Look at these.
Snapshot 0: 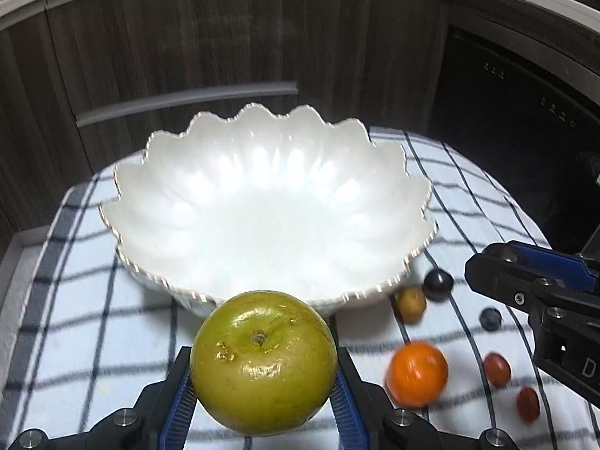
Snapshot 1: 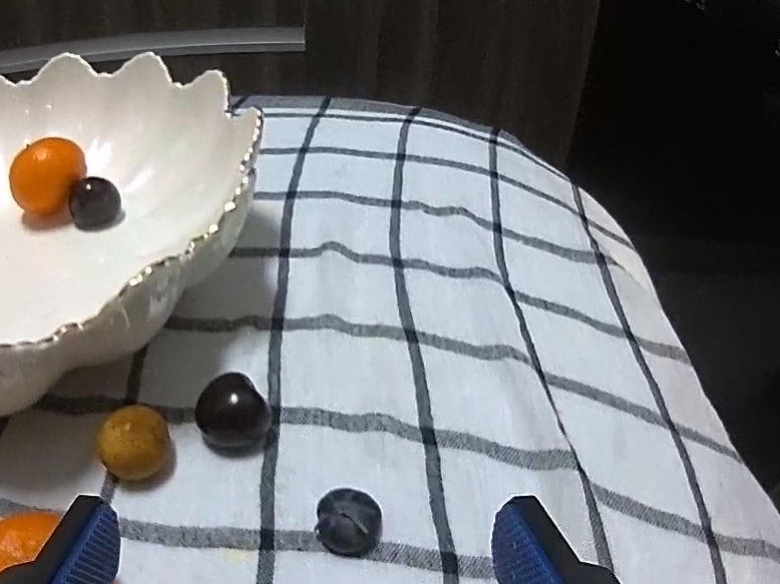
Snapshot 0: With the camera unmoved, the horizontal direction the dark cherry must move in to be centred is left.
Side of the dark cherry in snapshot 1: left.
